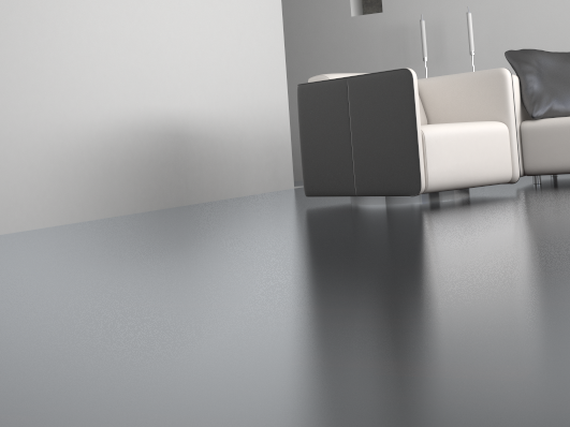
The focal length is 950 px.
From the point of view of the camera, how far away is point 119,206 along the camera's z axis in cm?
545

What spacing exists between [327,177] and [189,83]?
157 centimetres

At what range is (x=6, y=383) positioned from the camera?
1.46 meters

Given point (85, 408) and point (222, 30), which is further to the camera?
point (222, 30)

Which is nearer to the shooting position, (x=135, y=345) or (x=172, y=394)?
(x=172, y=394)

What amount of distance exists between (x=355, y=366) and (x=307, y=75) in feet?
24.8

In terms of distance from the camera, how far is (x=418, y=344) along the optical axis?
150 centimetres

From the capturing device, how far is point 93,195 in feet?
17.2

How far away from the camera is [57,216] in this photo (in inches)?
197

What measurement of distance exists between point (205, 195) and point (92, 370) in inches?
188

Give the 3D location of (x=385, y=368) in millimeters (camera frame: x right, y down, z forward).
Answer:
(143, 215, 1366)

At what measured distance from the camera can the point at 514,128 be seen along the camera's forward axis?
489 centimetres

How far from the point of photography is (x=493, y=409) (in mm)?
1129

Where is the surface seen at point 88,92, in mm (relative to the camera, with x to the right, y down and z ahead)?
(-1085, -668, 5218)

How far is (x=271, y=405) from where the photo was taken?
1225 millimetres

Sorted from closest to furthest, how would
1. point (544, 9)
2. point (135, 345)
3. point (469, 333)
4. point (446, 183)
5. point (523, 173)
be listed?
point (469, 333) < point (135, 345) < point (446, 183) < point (523, 173) < point (544, 9)

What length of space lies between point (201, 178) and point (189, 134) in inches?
12.2

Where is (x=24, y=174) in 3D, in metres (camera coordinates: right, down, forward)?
(-1.30, -0.20, 4.78)

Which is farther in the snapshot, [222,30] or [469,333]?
[222,30]

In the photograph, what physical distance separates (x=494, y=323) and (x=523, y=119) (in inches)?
165

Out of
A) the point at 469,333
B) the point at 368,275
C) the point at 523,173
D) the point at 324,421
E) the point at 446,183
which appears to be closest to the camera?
the point at 324,421

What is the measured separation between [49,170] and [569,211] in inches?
105

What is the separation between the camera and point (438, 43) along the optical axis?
819cm
